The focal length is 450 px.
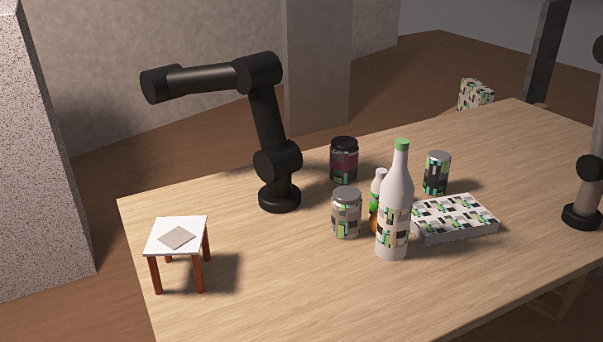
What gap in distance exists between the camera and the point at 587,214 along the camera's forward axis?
1166 millimetres

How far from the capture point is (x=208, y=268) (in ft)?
3.493

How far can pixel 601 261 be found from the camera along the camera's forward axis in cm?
110.1

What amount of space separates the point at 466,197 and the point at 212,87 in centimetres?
75.1

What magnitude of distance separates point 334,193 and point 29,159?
1537 millimetres

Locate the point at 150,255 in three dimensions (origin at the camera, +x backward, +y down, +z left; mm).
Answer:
(-929, 175, 315)

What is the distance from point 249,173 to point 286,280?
500mm

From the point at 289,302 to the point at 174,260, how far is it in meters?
0.312

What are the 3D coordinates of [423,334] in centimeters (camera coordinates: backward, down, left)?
(-90.0, 32.1, -24.1)

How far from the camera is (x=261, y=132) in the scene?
3.878 feet

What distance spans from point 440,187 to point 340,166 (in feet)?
0.955

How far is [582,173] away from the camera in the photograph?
1131 millimetres

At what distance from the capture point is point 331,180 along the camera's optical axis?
140.1 cm

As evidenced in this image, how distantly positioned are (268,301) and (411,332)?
0.301 meters

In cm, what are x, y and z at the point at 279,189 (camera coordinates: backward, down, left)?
(-123.9, 5.0, 6.0)

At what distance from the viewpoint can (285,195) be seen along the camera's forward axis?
125.6cm

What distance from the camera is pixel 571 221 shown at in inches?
46.51

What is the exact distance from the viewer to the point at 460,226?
114.1 cm
